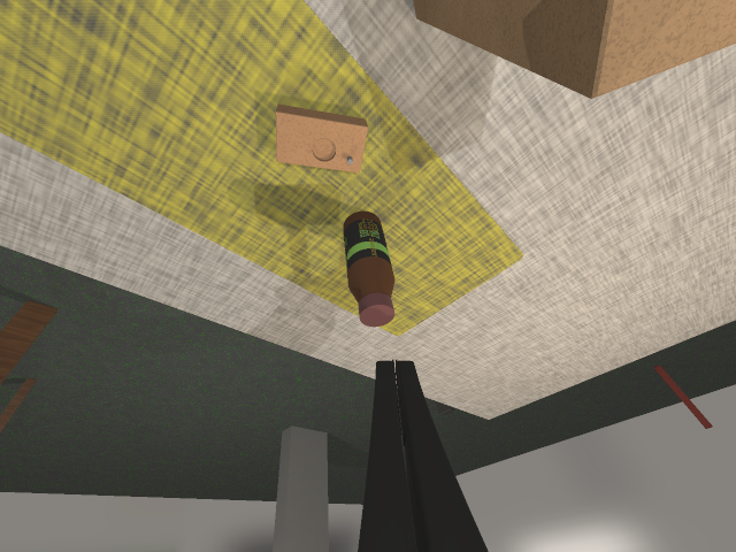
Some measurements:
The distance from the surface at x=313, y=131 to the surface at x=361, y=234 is 0.100 m.
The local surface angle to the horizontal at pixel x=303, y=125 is 0°.
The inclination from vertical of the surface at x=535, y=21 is 0°.
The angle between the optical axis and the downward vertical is 45°.
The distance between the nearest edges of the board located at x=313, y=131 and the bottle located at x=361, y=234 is 0.053 m.
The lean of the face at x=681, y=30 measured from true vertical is 90°.
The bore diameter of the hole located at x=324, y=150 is 0.020 m.
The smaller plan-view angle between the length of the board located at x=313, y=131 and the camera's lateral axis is 11°.
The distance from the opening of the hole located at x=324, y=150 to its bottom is 0.004 m.
